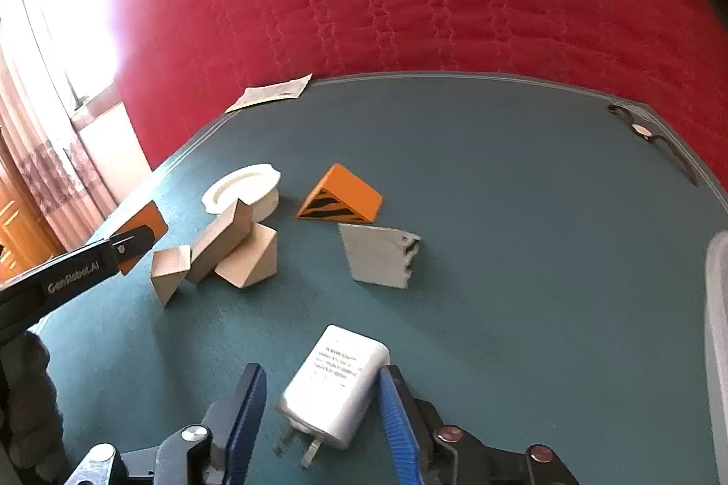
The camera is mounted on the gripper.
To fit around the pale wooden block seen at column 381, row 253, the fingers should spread 0.03 meters.
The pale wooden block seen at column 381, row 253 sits 0.15 meters from the camera.
